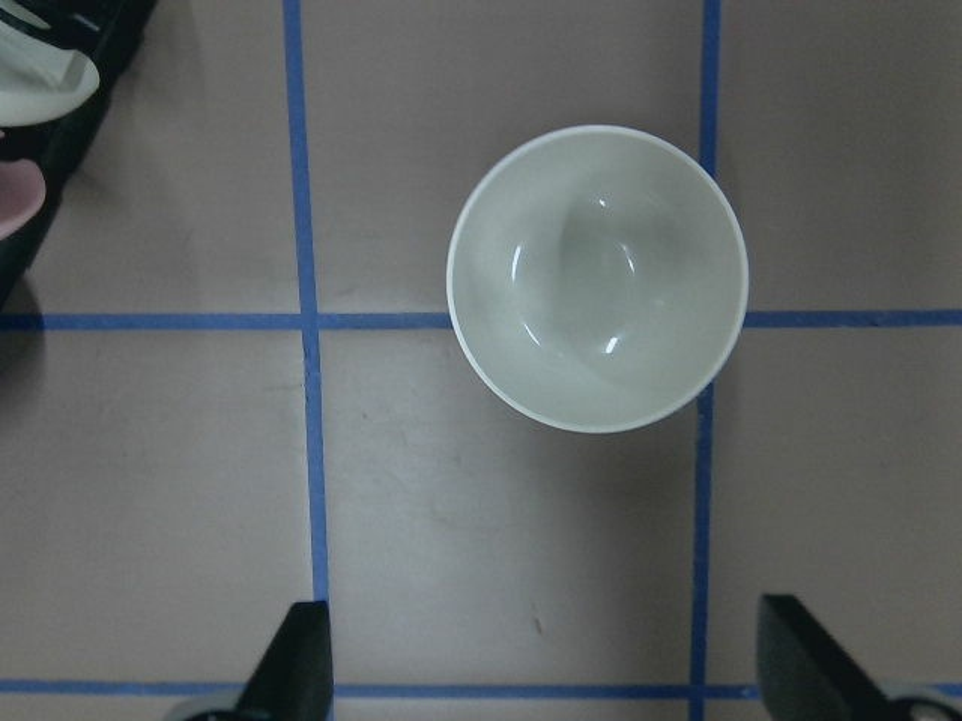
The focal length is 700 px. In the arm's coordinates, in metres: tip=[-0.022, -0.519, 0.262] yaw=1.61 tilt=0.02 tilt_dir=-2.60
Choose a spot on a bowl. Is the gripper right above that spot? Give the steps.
Bowl: pixel (598, 262)
Going straight down, the gripper lands at: (512, 414)
Gap right in the picture ≈ 0.054 m
Gap up in the picture ≈ 0.091 m
Picture right, in the arm's axes = (cos(yaw), sin(yaw)) = (cos(1.61), sin(1.61)) = (-0.039, 0.999)
Picture up, in the arm's axes = (-sin(yaw), cos(yaw)) = (-0.999, -0.039)
Move = gap right × picture right + gap up × picture up = 0.054 × (-0.039, 0.999) + 0.091 × (-0.999, -0.039) = (-0.093, 0.050) m
Goal = tip + move = (-0.022, -0.519) + (-0.093, 0.050) = (-0.115, -0.469) m
Distance to move = √((-0.093)² + 0.050²) = 0.106 m
Lined up (within 0.02 m)? 0.106 ≥ 0.02, so no
